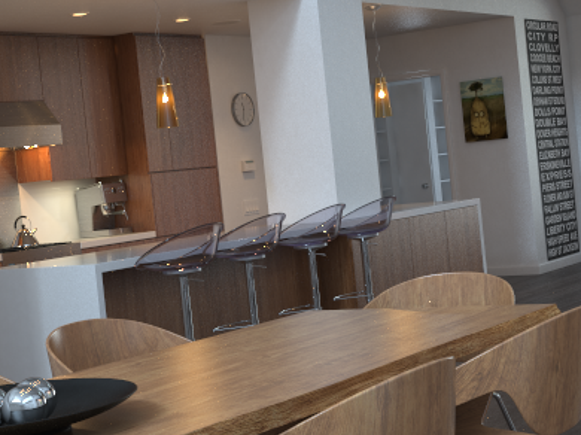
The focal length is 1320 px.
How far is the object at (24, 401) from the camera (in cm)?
283.7
